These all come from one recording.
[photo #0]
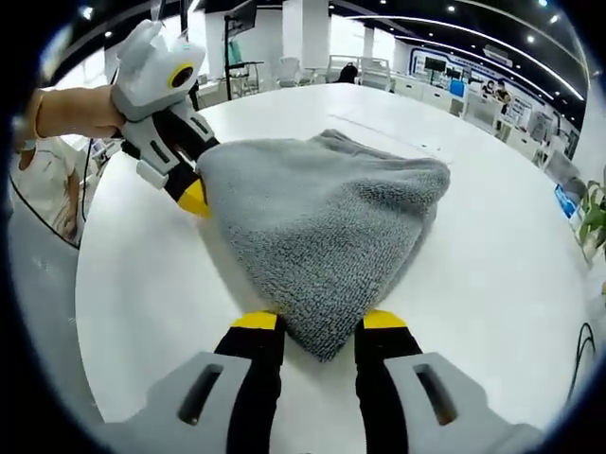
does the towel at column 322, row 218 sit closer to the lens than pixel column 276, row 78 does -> Yes
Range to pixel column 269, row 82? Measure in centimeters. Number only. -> 260
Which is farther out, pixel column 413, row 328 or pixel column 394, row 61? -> pixel column 394, row 61
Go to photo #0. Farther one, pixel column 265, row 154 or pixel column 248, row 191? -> pixel column 265, row 154
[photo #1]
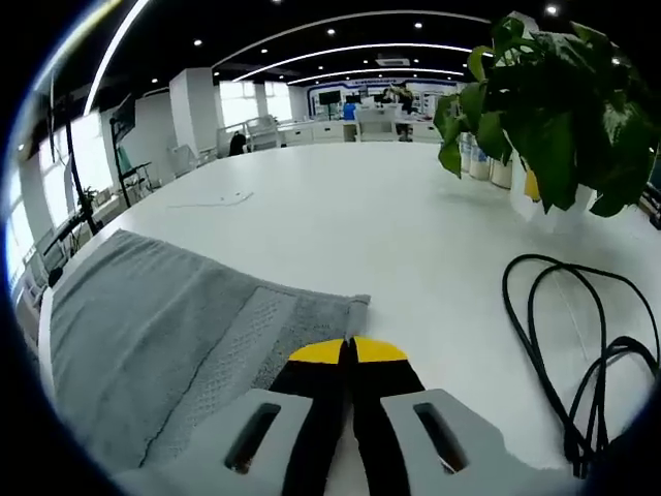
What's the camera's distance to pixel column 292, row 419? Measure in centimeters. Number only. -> 5
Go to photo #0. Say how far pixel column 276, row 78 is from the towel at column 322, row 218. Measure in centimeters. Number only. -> 371
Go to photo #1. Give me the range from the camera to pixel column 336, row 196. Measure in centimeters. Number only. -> 33
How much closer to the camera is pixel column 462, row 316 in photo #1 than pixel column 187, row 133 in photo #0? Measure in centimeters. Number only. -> 2
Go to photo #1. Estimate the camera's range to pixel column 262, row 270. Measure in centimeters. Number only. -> 20
